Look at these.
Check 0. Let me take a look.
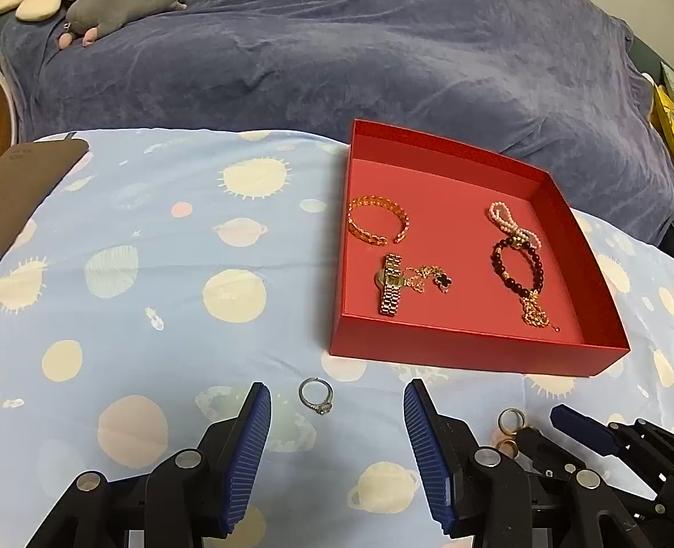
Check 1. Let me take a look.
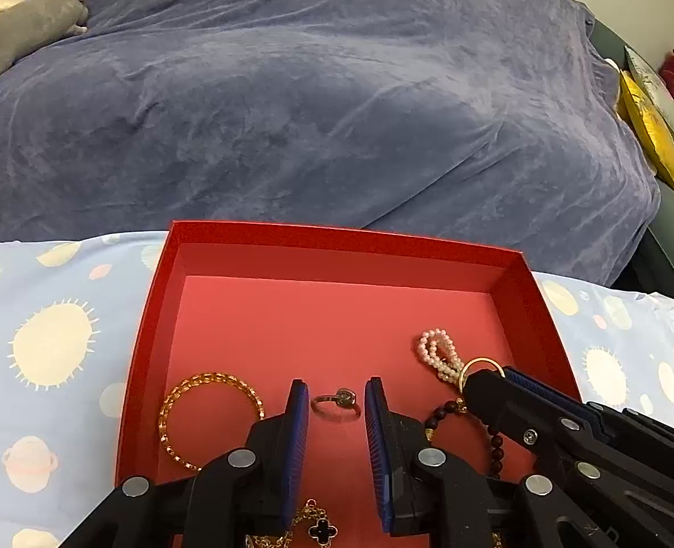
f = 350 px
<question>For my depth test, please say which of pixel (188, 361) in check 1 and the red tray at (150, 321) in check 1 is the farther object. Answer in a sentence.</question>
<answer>Given pixel (188, 361) in check 1 and the red tray at (150, 321) in check 1, the farther one from the lens is pixel (188, 361) in check 1.</answer>
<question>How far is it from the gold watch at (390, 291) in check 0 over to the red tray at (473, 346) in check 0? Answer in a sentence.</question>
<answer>A straight line from the gold watch at (390, 291) in check 0 to the red tray at (473, 346) in check 0 would be 7.3 cm long.</answer>
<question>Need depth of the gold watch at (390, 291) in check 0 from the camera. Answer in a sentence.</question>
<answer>Along the camera's viewing axis, the gold watch at (390, 291) in check 0 is 25.1 cm out.</answer>
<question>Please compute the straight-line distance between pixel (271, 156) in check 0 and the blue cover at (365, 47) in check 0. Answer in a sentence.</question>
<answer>Between pixel (271, 156) in check 0 and the blue cover at (365, 47) in check 0, the distance is 55.4 cm.</answer>
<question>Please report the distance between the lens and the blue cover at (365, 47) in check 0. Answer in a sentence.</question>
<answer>The camera depth at the blue cover at (365, 47) in check 0 is 70.1 cm.</answer>
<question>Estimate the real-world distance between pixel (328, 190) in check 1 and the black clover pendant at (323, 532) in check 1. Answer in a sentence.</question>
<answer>The black clover pendant at (323, 532) in check 1 lies at a distance from pixel (328, 190) in check 1 of about 58.6 cm.</answer>
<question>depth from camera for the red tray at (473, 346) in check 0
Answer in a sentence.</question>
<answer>The distance between the lens and the red tray at (473, 346) in check 0 is 20.5 cm.</answer>
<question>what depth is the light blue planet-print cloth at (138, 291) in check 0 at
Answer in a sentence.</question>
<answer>Looking through the camera, the light blue planet-print cloth at (138, 291) in check 0 is about 22.6 cm away.</answer>
